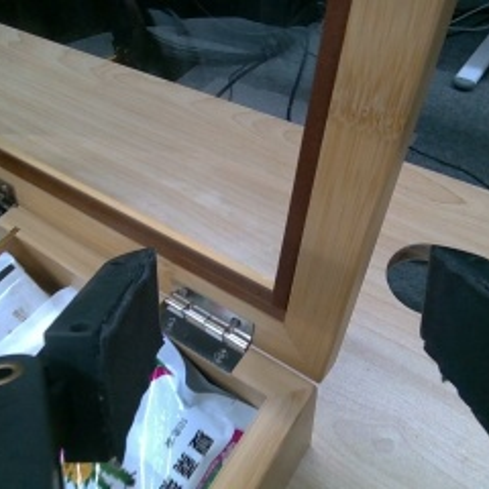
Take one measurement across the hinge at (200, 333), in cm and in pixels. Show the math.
Physical size ≈ 1.9 cm
Edges: (192, 349), (217, 305)
Size in pixels = sqrt((217 - 192)^2 + (349 - 305)^2) = 51 px
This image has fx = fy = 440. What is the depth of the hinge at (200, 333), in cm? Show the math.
Depth = focal length * physical size / size in pixels = 440 * 1.9 / 51 = 16.4 cm
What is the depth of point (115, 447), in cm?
7.0
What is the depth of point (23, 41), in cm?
46.4
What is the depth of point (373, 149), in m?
0.10
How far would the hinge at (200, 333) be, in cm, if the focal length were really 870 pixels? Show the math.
Depth = focal length * physical size / size in pixels = 870 * 1.9 / 51 = 32.4 cm
